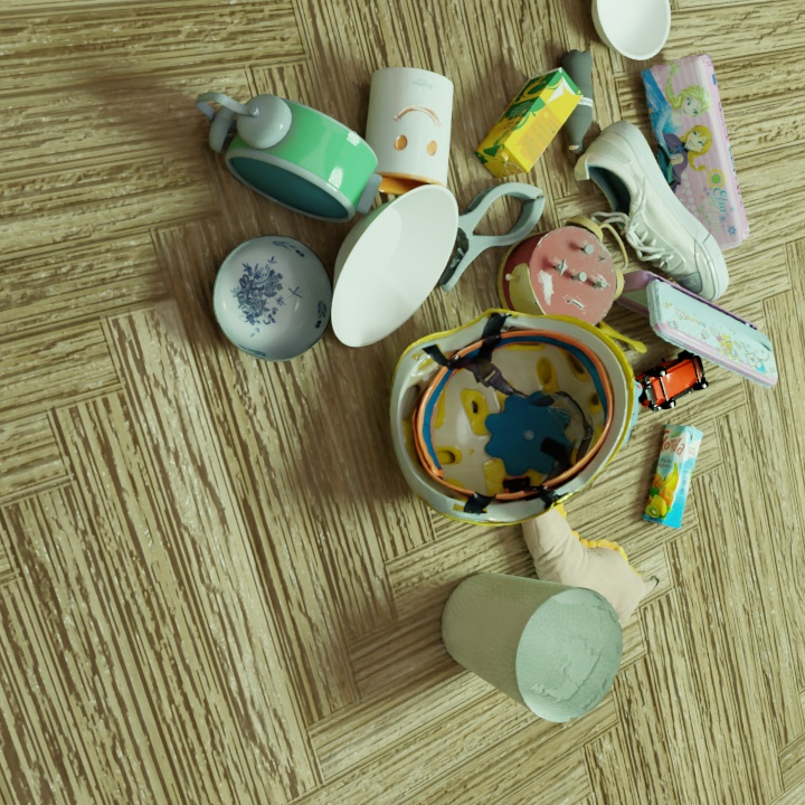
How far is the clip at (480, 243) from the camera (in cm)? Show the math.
Edge pixels: (441, 276), (544, 203)
True size ≈ 13.5 cm
Apparent size = sqrt((544 - 441)^2 + (276 - 203)^2) = 126 px
Focal length ≈ 1030 px
Depth = focal length * true size / apparent size = 1030 * 13.5 / 126 = 110.4 cm
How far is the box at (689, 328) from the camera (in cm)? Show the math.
Edge pixels: (622, 290), (777, 370)
True size ≈ 20.6 cm
Apparent size = sqrt((777 - 622)^2 + (370 - 290)^2) = 174 px
Depth = focal length * true size / apparent size = 1030 * 20.6 / 174 = 121.9 cm
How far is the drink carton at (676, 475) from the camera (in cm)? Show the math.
Edge pixels: (685, 425), (661, 524)
True size ≈ 12.5 cm
Apparent size = sqrt((685 - 661)^2 + (524 - 425)^2) = 102 px
Depth = focal length * true size / apparent size = 1030 * 12.5 / 102 = 126.2 cm
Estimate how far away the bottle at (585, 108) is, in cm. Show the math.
Edge pixels: (574, 49), (578, 156)
True size ≈ 11.9 cm
Apparent size = sqrt((578 - 574)^2 + (156 - 49)^2) = 107 px
Depth = focal length * true size / apparent size = 1030 * 11.9 / 107 = 114.6 cm
